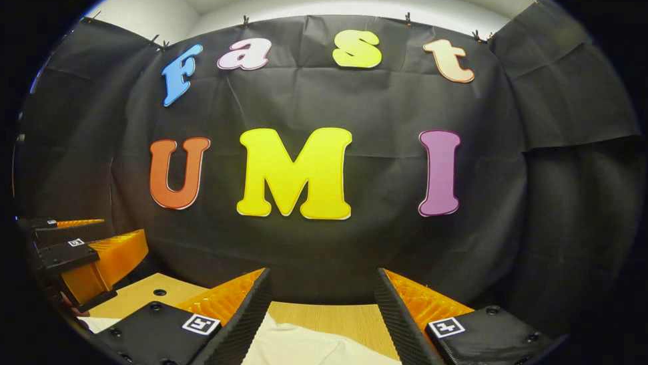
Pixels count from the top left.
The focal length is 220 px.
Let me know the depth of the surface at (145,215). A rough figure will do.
~66 centimetres
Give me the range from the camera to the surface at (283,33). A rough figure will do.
~68 centimetres
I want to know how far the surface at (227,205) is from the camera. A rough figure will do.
~64 centimetres
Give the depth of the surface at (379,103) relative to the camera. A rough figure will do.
~64 centimetres
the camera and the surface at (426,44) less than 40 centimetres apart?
No
